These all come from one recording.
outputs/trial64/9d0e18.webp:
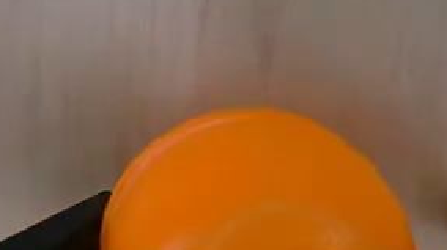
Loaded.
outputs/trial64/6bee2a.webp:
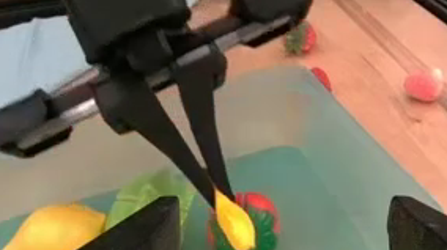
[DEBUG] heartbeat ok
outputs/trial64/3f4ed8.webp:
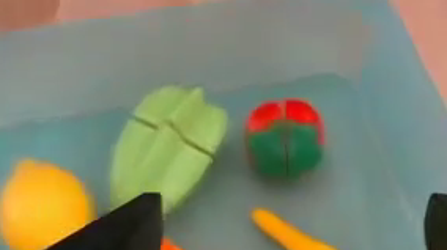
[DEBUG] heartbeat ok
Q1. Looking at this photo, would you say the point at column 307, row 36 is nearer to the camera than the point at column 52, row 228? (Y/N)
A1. N

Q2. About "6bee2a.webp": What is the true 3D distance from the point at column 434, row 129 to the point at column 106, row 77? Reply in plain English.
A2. approx 26.8 cm

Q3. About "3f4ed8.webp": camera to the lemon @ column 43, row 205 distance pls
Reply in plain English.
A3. Maybe 23.0 cm.

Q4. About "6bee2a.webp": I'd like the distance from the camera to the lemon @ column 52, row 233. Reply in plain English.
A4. 29.9 cm.

